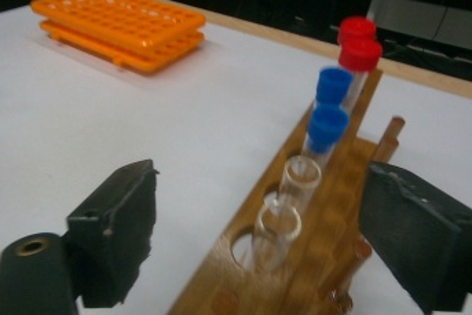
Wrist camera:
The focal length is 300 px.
Measure the width of the red cap at (x=361, y=54) from the image. 2.1 cm
Camera-wise, the orange plastic rack at (x=139, y=30) or the blue cap at (x=335, y=80), which is closer? the blue cap
Estimate how far from the lens the wooden rack at (x=207, y=311) is. 10.8 cm
